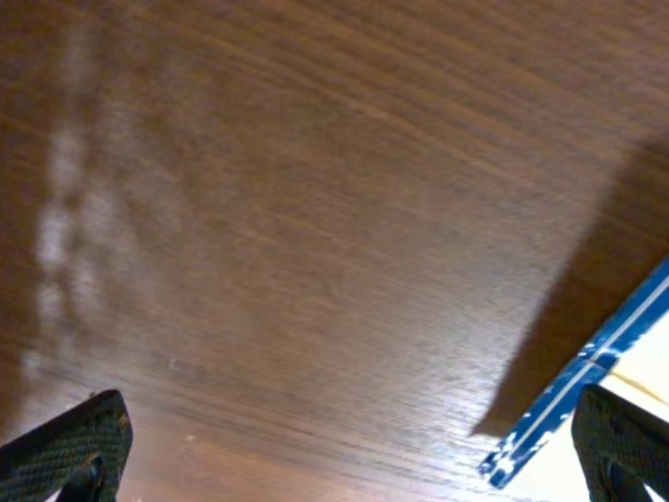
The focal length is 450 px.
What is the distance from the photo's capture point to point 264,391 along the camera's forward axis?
213mm

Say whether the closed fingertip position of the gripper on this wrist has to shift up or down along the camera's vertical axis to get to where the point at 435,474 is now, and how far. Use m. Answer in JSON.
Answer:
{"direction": "down", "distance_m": 0.079}

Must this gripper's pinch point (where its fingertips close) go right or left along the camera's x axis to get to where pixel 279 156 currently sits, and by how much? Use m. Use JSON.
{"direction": "left", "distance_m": 0.023}

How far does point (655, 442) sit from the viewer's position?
0.224ft

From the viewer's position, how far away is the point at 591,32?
138mm

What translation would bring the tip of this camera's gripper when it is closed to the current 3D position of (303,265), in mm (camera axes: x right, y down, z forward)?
(-16, -28, 88)

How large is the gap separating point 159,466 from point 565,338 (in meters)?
0.212

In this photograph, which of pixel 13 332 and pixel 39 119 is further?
pixel 13 332

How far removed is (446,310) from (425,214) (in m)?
0.043

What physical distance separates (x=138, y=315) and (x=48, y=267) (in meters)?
0.042

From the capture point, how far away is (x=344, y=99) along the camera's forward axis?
0.510 ft

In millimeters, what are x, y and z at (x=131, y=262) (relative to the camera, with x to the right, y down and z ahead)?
(-84, 5, 192)

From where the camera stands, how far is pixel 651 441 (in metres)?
0.069

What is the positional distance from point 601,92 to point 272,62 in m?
0.110

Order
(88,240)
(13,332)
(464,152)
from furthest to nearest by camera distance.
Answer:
(13,332) > (88,240) > (464,152)

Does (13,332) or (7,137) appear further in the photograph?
(13,332)

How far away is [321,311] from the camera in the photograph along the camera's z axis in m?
0.191

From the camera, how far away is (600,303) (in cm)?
17.6

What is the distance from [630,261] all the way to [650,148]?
0.142 feet

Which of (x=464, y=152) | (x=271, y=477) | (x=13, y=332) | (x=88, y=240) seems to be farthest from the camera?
(x=271, y=477)

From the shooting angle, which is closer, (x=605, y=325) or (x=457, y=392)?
(x=605, y=325)

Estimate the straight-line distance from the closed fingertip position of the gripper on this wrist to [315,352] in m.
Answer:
0.106

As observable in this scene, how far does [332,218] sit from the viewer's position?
0.570 ft

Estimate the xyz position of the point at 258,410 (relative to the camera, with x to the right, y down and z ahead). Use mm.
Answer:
(-36, 77, 218)

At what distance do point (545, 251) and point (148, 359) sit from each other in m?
0.179

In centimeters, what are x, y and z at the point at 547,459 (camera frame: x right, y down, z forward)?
(10.3, 10.1, 21.2)

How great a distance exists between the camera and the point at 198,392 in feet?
0.714
